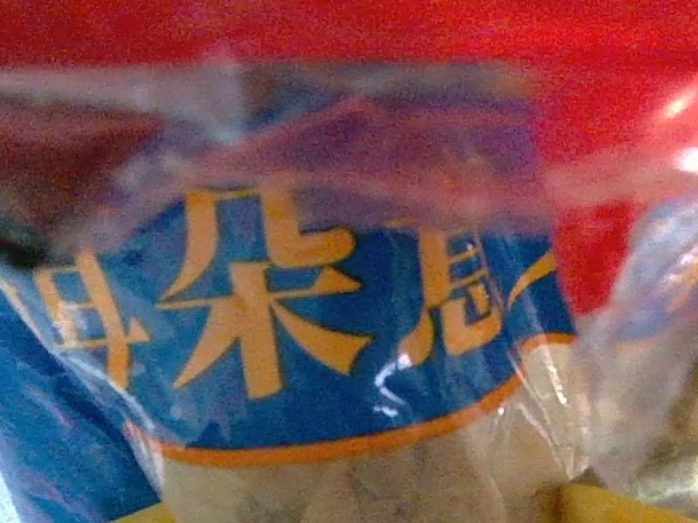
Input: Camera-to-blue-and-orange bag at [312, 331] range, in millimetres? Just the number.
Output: 67
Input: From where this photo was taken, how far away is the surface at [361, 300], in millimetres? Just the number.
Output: 68
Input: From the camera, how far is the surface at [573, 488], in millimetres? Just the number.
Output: 83
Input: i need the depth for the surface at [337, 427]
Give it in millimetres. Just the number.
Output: 67
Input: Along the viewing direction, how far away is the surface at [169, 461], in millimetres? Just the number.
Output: 69
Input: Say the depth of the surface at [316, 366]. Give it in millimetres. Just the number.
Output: 67
